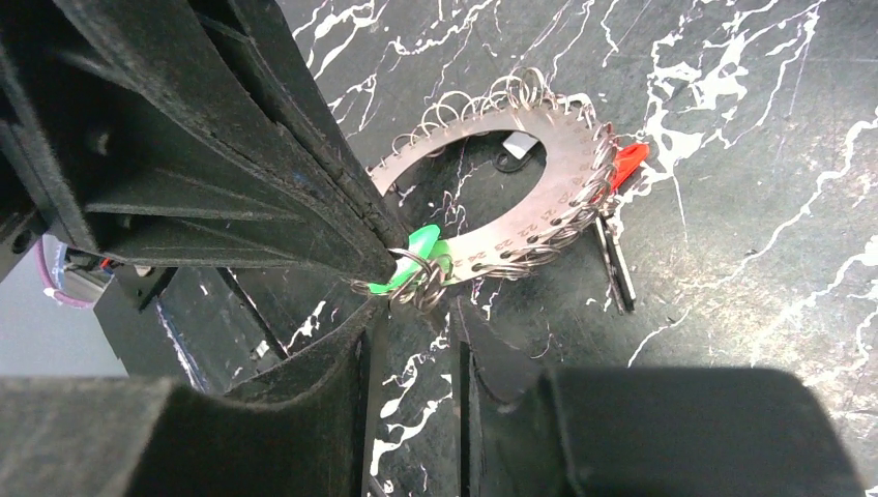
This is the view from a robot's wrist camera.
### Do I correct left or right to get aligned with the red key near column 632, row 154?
right

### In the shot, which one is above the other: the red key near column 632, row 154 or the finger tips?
the red key near column 632, row 154

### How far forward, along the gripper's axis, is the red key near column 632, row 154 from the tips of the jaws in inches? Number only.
3.6

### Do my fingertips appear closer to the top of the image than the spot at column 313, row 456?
yes

